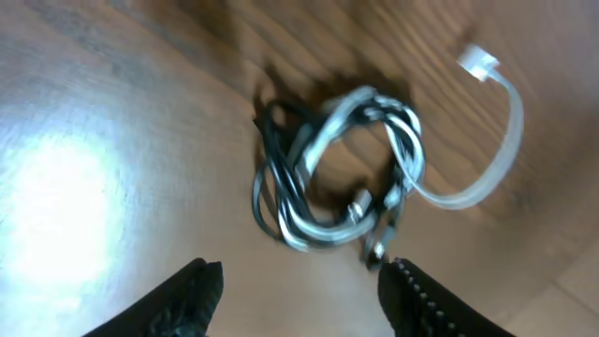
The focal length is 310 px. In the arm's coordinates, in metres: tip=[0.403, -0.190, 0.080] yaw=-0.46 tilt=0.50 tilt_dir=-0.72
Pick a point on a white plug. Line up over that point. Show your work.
White plug: pixel (477, 61)
Spot straight below the gripper: (223, 152)
Gap right in the image ≈ 0.175 m
Gap up in the image ≈ 0.031 m
Image right, in the arm's axes = (cos(yaw), sin(yaw)) = (cos(-0.46), sin(-0.46)) = (0.896, -0.444)
Image up, in the arm's axes = (-sin(yaw), cos(yaw)) = (0.444, 0.896)
Move = gap right × image right + gap up × image up = 0.175 × (0.896, -0.444) + 0.031 × (0.444, 0.896) = (0.171, -0.050) m
Target = tip + move = (0.403, -0.190) + (0.171, -0.050) = (0.574, -0.240) m
Distance to move = √(0.171² + (-0.050)²) = 0.178 m
Already lined up (within 0.02 m)? 0.178 ≥ 0.02, so no
